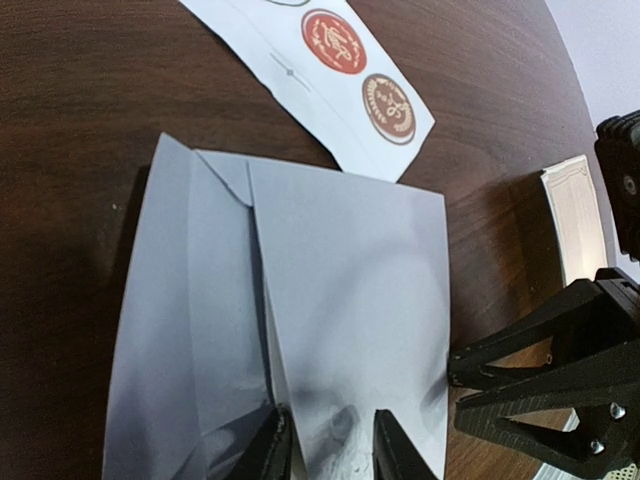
> Operator question: how far should I jog the arm left/right and up/down to center on the envelope at (287, 284)? Round it.
1 centimeter left and 4 centimeters up should do it.
> What's the move from fingertips to the round sticker at (387, 105), per gripper axis? Round it.
Go 2 centimeters right, 9 centimeters up and 8 centimeters forward.
> Would a 1 centimeter advance of the TCP along its approach vector fall short of the envelope at (287, 284)?
Yes
> How far should the end effector advance along its axis to be level with the paper at (312, 52)? Round it.
7 centimeters from the fingertips.
> Homework: in the wrist camera image, how far above or below the gripper axis is the paper at (312, 52)? Round it.
It's 11 centimeters up.
